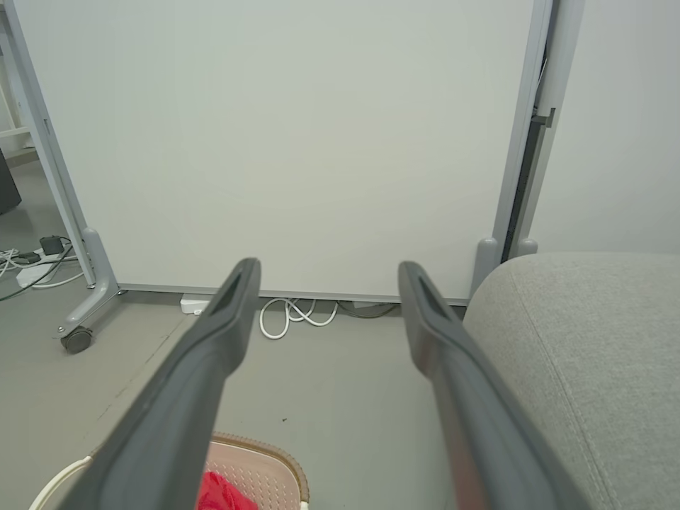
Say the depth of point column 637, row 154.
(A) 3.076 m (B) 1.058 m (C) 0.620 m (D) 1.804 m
(C)
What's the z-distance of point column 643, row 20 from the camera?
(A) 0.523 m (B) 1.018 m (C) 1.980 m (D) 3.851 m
(A)
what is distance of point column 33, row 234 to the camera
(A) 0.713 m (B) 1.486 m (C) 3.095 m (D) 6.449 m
(B)
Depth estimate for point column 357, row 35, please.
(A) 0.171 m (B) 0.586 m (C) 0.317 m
(B)
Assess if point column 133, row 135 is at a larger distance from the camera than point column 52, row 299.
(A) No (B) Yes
(A)
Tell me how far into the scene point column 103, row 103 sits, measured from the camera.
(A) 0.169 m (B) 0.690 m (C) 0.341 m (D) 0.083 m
(B)
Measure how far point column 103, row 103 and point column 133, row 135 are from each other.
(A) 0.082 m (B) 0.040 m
(A)
